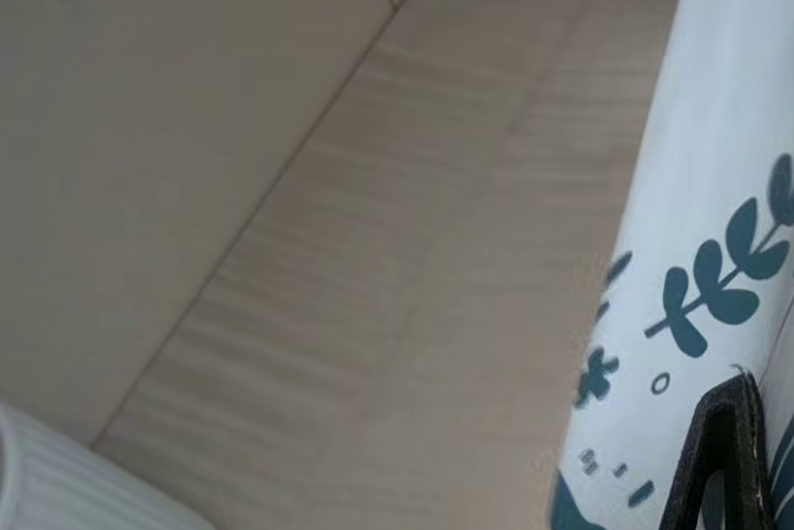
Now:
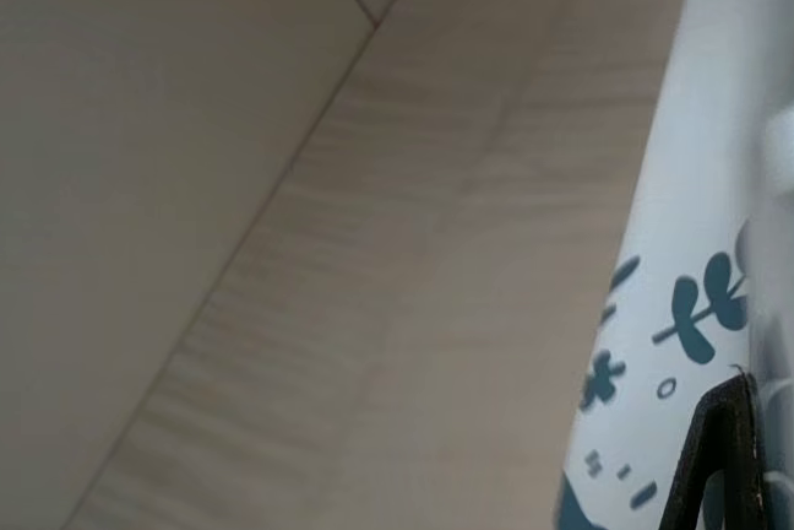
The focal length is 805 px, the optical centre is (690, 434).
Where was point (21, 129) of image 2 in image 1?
[104, 63]
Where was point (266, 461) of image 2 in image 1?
[310, 379]
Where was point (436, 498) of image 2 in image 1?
[478, 413]
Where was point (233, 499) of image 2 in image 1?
[279, 410]
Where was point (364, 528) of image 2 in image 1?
[412, 435]
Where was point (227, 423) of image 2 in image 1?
[267, 345]
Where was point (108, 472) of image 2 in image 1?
[143, 384]
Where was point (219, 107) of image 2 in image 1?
[262, 65]
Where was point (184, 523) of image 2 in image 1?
[230, 428]
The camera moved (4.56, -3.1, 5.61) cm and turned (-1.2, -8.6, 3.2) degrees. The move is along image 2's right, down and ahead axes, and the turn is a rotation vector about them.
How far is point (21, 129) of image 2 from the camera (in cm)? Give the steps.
In image 1: (104, 63)
Lens distortion: too large to triangulate
Depth by eye ≈ 26.7 cm
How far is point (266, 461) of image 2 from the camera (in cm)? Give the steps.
In image 1: (310, 379)
Lens distortion: small
Corrected for the turn = (310, 379) rotated by (1.2, 8.6, -3.2) degrees = (446, 382)
Disparity in x = 446 − 266 = 180 px
Pixels from centre = 446 − 690 = -244 px
Depth = (focal length × move right − pixels from centre × move ahead) / disparity = (805 × 4.56 − (-244) × 5.61) / 180 = (3670.8 − (-1368.84)) / 180 = 5039.64 / 180 = 28.0 cm
